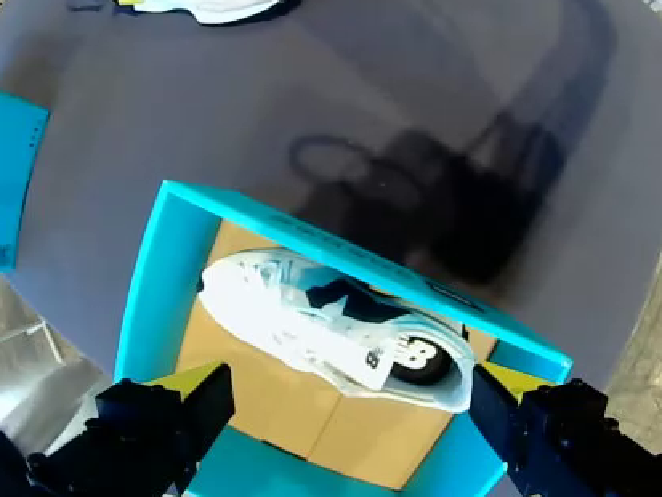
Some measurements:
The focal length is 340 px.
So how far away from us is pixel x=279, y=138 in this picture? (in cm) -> 37.1 cm
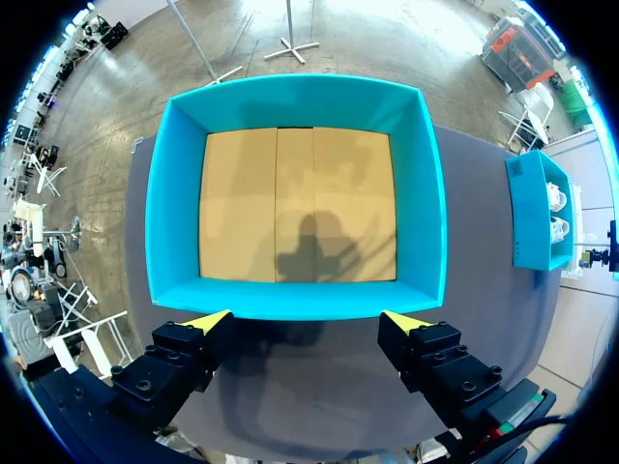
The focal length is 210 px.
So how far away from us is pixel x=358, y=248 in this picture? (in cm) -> 34.0 cm
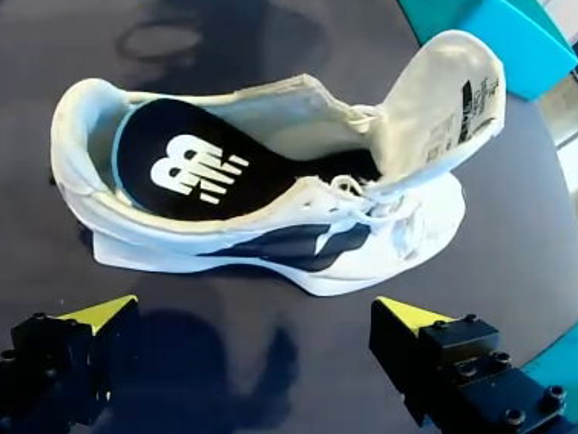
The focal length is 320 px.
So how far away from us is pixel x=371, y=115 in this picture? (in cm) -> 16.2 cm
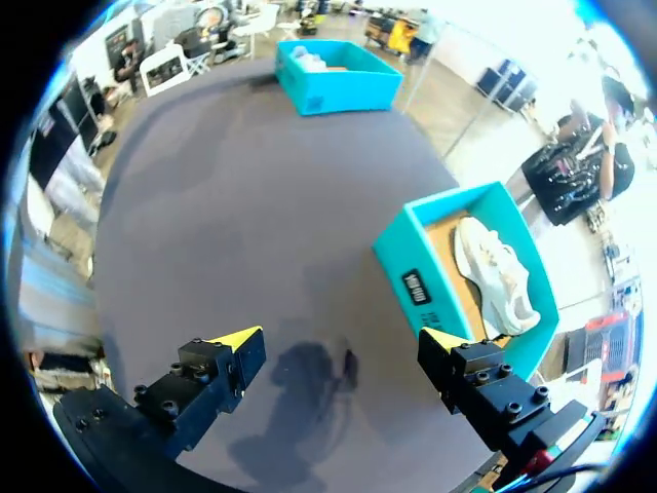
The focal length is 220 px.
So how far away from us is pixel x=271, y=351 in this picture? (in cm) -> 30.5 cm
